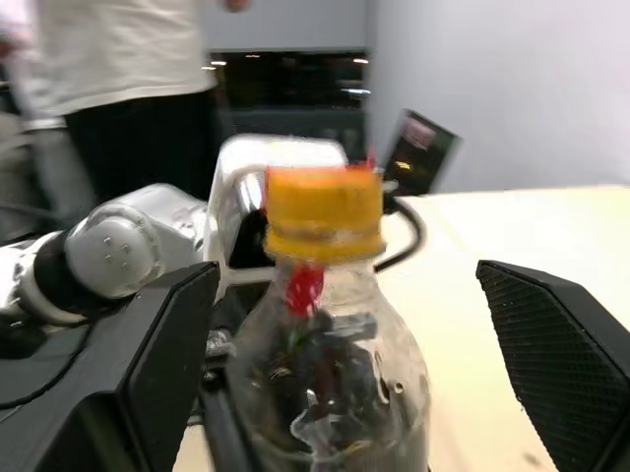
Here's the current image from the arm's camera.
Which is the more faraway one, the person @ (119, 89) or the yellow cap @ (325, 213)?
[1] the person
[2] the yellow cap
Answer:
1
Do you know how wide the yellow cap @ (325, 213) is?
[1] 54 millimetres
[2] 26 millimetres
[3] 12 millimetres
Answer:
2
